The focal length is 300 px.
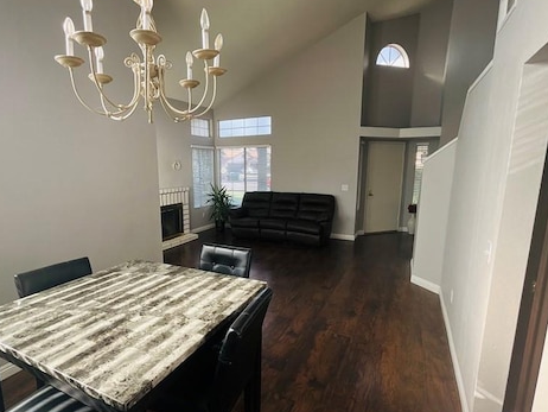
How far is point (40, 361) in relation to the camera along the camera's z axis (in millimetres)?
1046

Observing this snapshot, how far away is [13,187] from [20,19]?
4.07 ft

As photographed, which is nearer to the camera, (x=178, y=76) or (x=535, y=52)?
(x=535, y=52)

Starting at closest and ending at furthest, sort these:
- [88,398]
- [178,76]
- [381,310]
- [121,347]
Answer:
[88,398] → [121,347] → [381,310] → [178,76]

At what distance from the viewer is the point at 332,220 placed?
6307mm

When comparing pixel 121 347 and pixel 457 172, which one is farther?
pixel 457 172

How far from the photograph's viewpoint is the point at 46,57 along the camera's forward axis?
2.26 m

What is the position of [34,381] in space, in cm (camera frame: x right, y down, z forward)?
(-182, 133, 202)

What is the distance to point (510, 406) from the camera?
1.83 metres

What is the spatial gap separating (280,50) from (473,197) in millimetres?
4622

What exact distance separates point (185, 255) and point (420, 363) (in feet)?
12.4

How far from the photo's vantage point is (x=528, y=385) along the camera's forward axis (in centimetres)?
177

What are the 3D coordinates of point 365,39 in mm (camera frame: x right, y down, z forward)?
(1638, -3059, 6000)

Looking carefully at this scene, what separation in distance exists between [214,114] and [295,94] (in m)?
1.99

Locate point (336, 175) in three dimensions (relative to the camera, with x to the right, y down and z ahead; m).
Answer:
(1.19, -0.60, 6.32)

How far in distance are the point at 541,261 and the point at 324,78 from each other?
5.36m

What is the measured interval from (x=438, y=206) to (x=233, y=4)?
366 centimetres

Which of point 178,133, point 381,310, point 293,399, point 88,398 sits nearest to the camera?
point 88,398

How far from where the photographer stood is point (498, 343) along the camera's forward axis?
178cm

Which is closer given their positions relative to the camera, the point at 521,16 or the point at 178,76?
the point at 521,16

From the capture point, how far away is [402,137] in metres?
6.39

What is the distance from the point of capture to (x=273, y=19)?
4721 mm

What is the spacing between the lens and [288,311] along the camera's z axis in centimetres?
325
